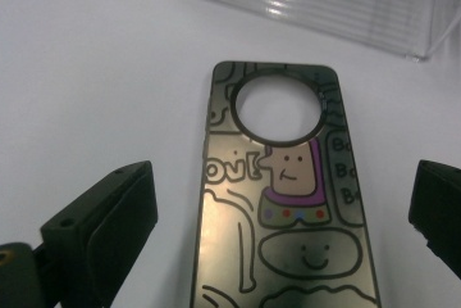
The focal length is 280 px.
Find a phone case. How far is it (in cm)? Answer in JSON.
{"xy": [284, 257], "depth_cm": 12.1}
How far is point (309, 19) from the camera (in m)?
0.22
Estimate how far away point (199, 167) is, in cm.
15.3
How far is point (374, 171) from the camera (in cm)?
15.8
